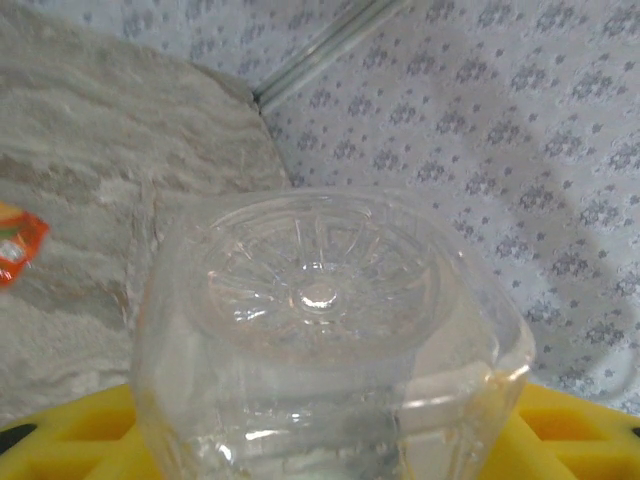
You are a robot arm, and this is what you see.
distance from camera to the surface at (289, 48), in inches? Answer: 28.6 in
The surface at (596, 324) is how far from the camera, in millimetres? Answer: 596 mm
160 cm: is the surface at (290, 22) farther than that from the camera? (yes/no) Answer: no
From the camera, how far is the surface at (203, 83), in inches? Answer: 25.4 in
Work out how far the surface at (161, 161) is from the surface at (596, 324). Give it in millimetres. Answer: 676 mm
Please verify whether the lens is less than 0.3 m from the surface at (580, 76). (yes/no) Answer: no
